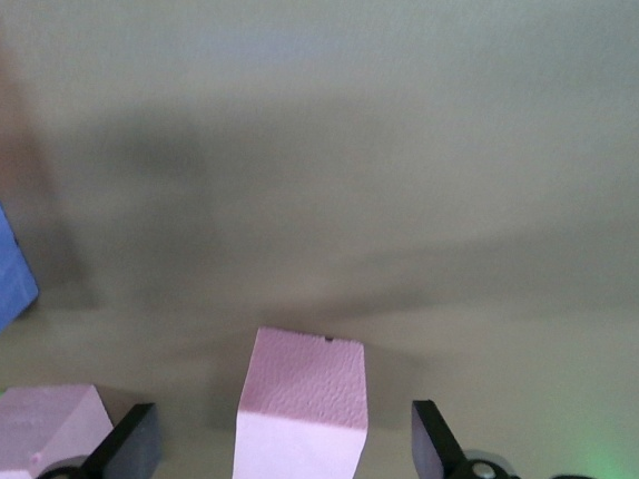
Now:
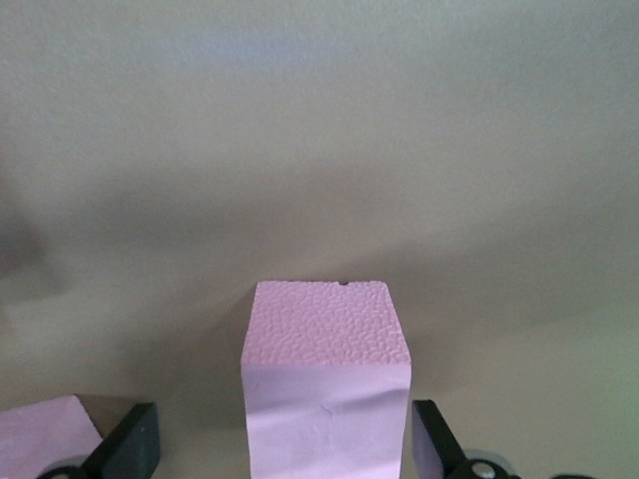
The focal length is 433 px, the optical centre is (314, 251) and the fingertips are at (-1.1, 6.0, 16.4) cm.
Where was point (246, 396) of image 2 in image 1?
[238, 433]
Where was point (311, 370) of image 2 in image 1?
[290, 424]
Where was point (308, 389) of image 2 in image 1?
[286, 436]
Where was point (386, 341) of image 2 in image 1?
[352, 407]
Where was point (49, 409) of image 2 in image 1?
[71, 393]
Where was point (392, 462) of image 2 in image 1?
out of view
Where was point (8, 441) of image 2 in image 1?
[38, 418]
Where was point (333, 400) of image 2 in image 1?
[303, 446]
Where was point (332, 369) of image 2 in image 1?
[306, 426]
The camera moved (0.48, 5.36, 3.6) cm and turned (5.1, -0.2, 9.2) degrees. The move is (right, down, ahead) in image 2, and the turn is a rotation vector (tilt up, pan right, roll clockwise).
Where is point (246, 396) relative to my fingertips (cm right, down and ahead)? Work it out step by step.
Same point in image 1: (238, 433)
Lens distortion: small
Without the rotation = (238, 433) rotated by (-5.1, 0.2, -9.2) degrees = (271, 490)
Disparity in y = 490 − 396 = 94 px
Pixels from centre = 490 − 251 = 239 px
Depth = (focal length × move down − pixels from centre × move ahead) / disparity = (433 × 5.36 − 239 × 3.6) / 94 = (2320.88 − 860.4) / 94 = 1460.48 / 94 = 15.5 cm
Right of the camera = (x − centre x) × depth / focal length = (246 − 314) × 15.5 / 433 = -2.4 cm
Down from the camera = (y − centre y) × depth / focal length = (396 − 251) × 15.5 / 433 = 5.2 cm
From the fingertips = (right, down, depth) − fingertips = (-2.4, 5.2, 15.5) − (-1.1, 6.0, 16.4) = (-1.3, -0.8, -0.9) cm
If I closed now, would that point be between the fingertips? yes
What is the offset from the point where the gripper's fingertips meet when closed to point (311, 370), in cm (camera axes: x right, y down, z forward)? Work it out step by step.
Same point in image 1: (290, 424)
Lens distortion: small
Without the rotation = (290, 424) rotated by (-5.1, 0.2, -9.2) degrees = (323, 472)
Disparity in y = 472 − 370 = 102 px
Pixels from centre = 472 − 251 = 221 px
Depth = (focal length × move down − pixels from centre × move ahead) / disparity = (433 × 5.36 − 221 × 3.6) / 102 = (2320.88 − 795.6) / 102 = 1525.28 / 102 = 15.0 cm
Right of the camera = (x − centre x) × depth / focal length = (311 − 314) × 15.0 / 433 = -0.1 cm
Down from the camera = (y − centre y) × depth / focal length = (370 − 251) × 15.0 / 433 = 4.1 cm
From the fingertips = (right, down, depth) − fingertips = (-0.1, 4.1, 15.0) − (-1.1, 6.0, 16.4) = (1.0, -1.9, -1.4) cm
If I closed now, would that point be between the fingertips? no
